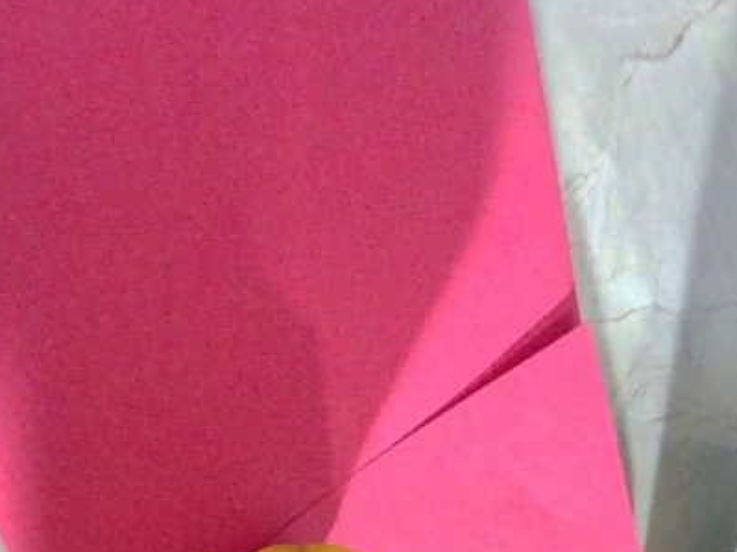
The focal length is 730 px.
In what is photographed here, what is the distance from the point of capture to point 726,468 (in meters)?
0.18

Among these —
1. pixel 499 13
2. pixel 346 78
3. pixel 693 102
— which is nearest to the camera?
pixel 346 78

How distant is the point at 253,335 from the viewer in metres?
0.09

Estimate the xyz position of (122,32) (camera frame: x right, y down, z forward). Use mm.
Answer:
(-27, -27, 78)

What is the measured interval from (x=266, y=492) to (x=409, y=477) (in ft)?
0.08

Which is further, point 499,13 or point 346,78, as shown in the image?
point 499,13

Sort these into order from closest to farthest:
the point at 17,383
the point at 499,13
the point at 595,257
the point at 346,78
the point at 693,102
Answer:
the point at 17,383 < the point at 346,78 < the point at 499,13 < the point at 595,257 < the point at 693,102

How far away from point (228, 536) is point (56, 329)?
33 millimetres

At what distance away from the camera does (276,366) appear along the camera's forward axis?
9.1cm

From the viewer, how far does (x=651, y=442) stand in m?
0.16

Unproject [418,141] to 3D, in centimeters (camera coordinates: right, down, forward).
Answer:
(0.7, -2.0, 10.9)

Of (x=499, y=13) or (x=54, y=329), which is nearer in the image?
(x=54, y=329)

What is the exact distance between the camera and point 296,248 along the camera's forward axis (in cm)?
9.4

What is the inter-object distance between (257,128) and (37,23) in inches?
1.10

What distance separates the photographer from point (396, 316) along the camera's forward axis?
0.10 metres

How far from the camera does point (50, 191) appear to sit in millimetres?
73

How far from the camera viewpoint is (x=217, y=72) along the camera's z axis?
0.09 meters

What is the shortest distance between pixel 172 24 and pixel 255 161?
0.02 meters

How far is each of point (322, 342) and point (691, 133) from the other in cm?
11.2

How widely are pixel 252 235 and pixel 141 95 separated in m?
0.02

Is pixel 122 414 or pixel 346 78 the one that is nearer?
pixel 122 414

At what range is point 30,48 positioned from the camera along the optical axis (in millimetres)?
71

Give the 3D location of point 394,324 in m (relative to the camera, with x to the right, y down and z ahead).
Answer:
(0.003, 0.007, 0.105)
